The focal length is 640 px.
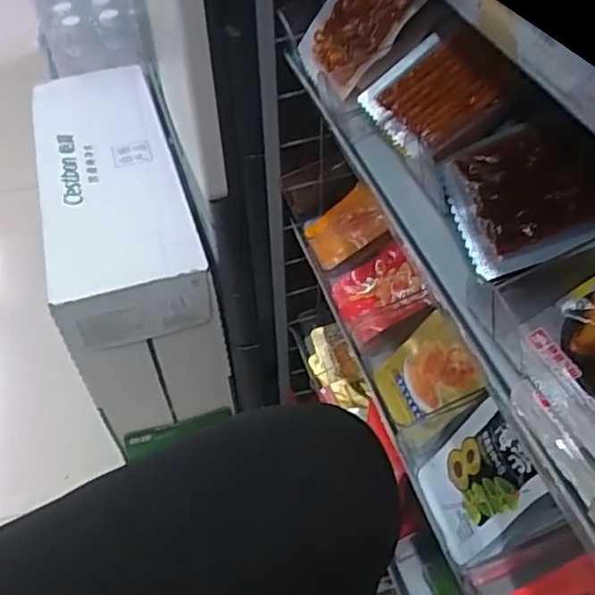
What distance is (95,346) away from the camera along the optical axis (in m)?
0.77

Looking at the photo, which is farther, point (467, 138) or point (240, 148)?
point (240, 148)

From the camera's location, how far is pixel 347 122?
1.498 feet

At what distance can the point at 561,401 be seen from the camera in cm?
28.2

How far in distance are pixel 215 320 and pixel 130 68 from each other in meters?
0.51

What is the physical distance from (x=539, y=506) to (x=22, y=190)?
1391 millimetres

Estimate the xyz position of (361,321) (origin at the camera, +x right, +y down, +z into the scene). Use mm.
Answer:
(53, 20, 525)

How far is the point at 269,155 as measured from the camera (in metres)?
0.59

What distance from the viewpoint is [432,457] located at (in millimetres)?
446

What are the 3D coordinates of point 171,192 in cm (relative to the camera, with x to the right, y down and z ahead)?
(-16.7, -13.9, 84.4)

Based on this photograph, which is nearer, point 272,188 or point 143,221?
point 272,188

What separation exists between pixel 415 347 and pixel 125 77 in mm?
764

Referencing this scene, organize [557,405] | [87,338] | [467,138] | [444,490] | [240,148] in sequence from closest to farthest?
[557,405] < [467,138] < [444,490] < [240,148] < [87,338]

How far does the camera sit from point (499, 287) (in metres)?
0.32

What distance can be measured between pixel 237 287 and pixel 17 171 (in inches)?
37.87

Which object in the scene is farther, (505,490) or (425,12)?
(425,12)

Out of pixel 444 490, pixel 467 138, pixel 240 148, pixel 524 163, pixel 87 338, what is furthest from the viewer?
pixel 87 338

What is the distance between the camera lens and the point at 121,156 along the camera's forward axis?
891mm

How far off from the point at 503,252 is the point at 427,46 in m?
0.18

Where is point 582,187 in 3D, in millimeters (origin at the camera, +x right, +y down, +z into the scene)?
(147, -57, 328)

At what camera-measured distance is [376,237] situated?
0.59 meters

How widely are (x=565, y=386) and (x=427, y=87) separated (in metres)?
0.22

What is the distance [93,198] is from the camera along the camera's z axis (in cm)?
84.6
